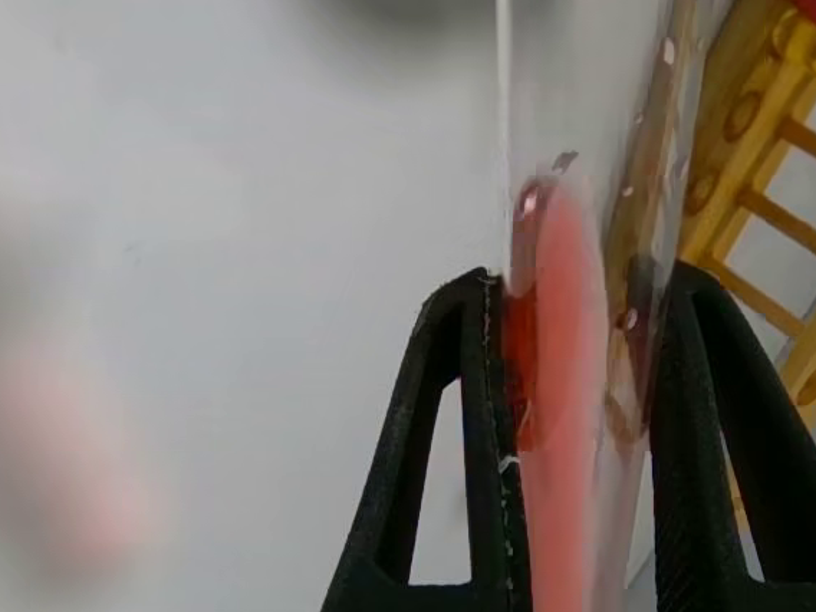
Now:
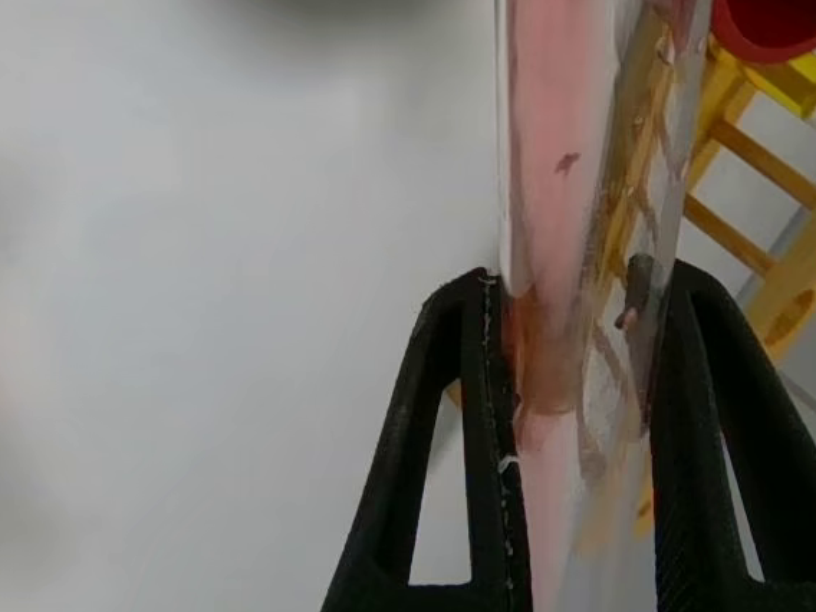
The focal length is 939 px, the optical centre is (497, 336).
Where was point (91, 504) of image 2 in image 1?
[201, 501]
